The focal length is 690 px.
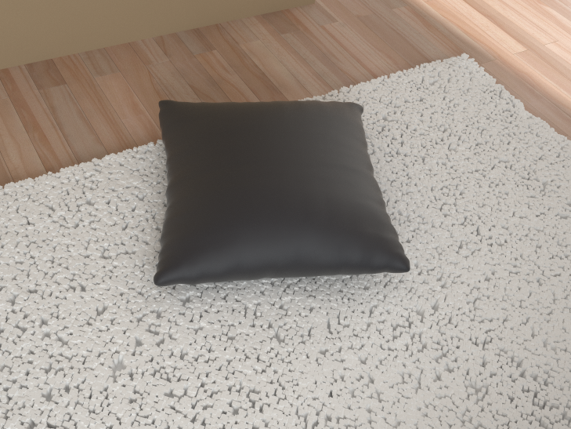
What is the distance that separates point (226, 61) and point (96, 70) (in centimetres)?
42

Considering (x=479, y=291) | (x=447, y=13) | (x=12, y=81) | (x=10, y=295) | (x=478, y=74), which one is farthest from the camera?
(x=447, y=13)

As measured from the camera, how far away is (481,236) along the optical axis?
72.2 inches

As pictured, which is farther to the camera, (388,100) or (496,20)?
(496,20)

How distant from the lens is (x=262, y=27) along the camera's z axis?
242cm

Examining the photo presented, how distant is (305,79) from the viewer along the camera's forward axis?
2.25 meters

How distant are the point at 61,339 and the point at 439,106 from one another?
4.42 feet

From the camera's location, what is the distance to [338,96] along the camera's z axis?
2.15 meters

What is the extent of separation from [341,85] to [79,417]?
4.41 ft

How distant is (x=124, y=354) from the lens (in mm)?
1459

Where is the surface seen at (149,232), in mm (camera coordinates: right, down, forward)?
(-331, 43, 1681)

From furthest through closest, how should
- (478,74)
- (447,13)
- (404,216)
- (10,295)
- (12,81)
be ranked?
(447,13)
(478,74)
(12,81)
(404,216)
(10,295)

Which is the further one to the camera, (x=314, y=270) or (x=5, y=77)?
(x=5, y=77)

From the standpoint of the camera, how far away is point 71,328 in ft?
4.86

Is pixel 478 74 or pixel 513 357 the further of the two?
pixel 478 74

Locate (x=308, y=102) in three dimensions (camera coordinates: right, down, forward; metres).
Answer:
(0.06, -0.30, 1.86)

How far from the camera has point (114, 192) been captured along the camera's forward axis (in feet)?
5.74

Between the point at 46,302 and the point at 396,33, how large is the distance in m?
1.62

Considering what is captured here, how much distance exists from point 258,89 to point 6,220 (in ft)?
2.92

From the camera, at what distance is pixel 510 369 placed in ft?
5.16

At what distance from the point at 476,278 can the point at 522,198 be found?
13.9 inches

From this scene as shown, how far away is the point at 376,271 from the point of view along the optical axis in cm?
159

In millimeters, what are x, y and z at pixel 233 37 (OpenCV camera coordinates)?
(-182, -615, 2352)
